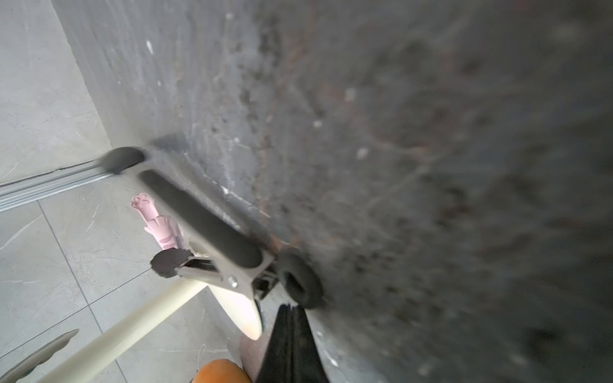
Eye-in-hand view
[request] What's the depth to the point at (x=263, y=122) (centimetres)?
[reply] about 6.8 centimetres
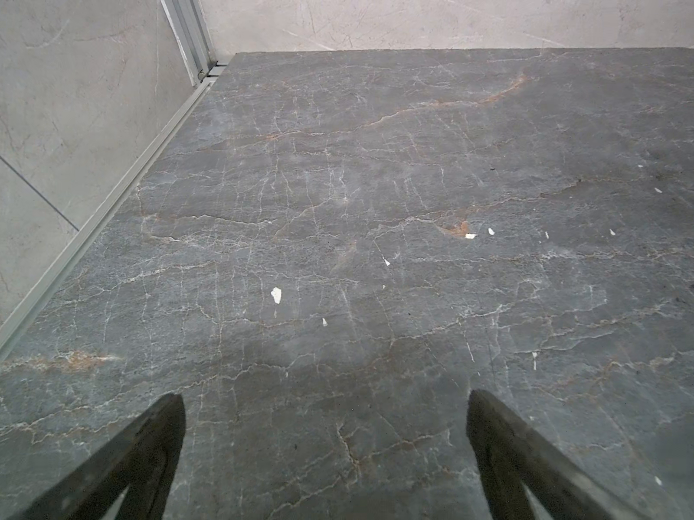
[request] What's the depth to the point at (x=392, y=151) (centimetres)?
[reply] about 24.6 centimetres
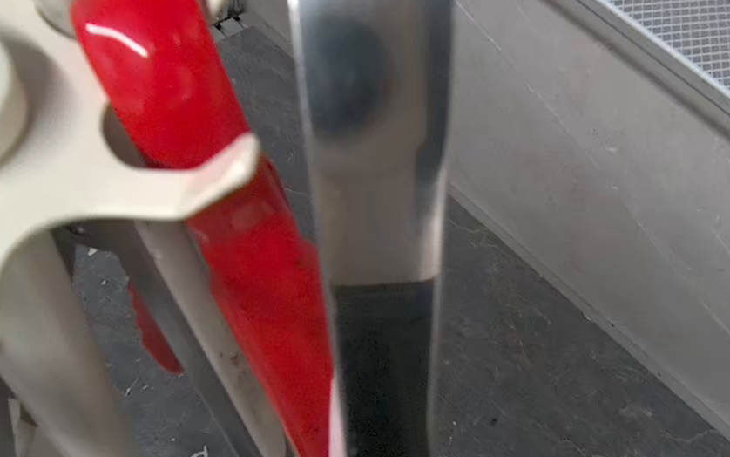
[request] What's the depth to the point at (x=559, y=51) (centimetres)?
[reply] about 54.0 centimetres
